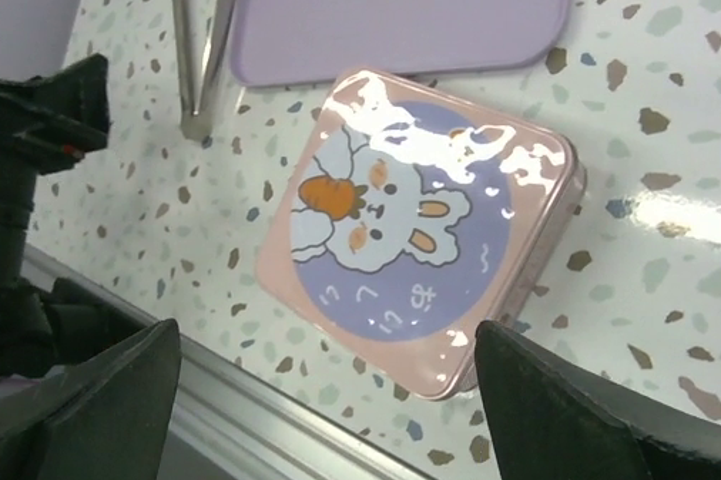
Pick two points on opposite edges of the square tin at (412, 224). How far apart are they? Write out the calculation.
Actual size ≈ 17.7 cm
Edge pixels: (346, 347), (476, 106)
Size in the image = √((476 − 346)² + (347 − 106)²) = 274 px
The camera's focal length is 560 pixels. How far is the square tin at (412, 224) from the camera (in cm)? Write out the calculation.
Depth = focal length × actual size ÷ size in the image = 560 × 17.7 ÷ 274 = 36.2 cm
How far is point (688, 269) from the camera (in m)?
0.332
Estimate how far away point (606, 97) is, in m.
0.365
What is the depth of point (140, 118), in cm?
61.9
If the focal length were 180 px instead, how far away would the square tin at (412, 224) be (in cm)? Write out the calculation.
Depth = focal length × actual size ÷ size in the image = 180 × 17.7 ÷ 274 = 11.6 cm
